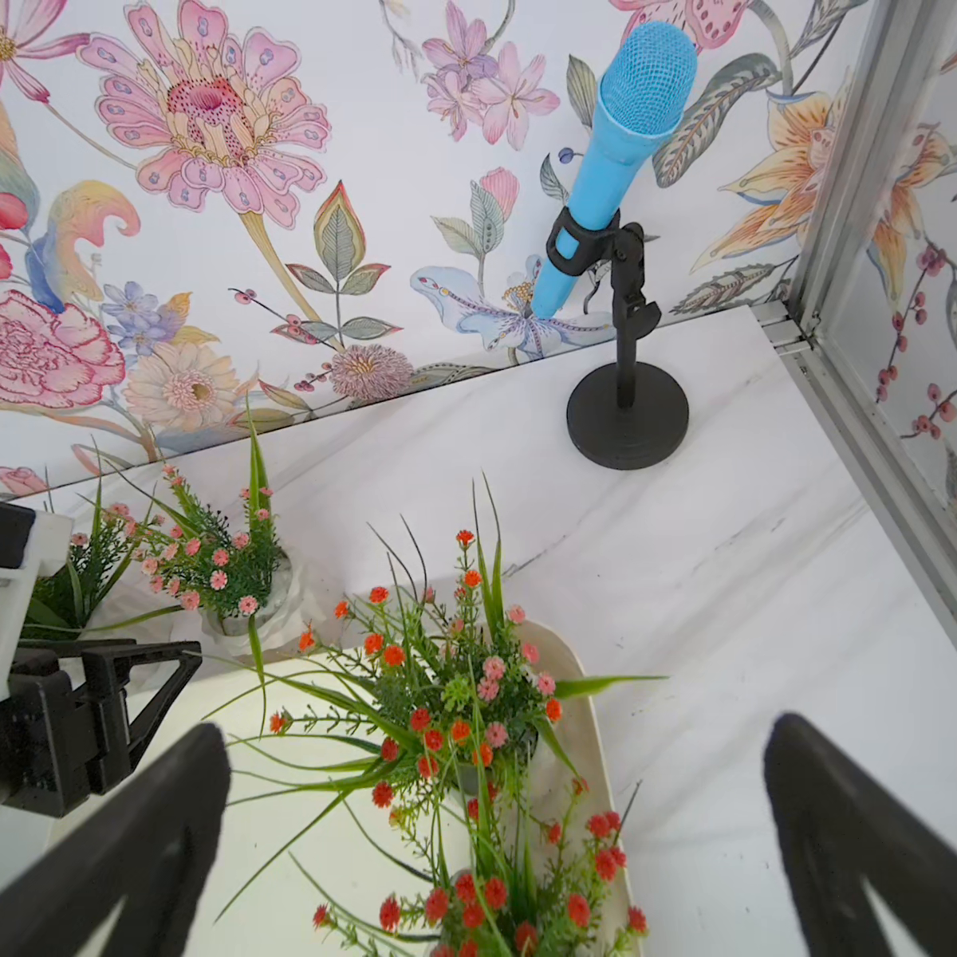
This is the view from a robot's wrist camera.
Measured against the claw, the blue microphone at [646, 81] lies right.
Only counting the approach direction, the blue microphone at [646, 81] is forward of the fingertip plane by 10.4 inches.
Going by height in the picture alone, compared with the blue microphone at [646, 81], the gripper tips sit lower.
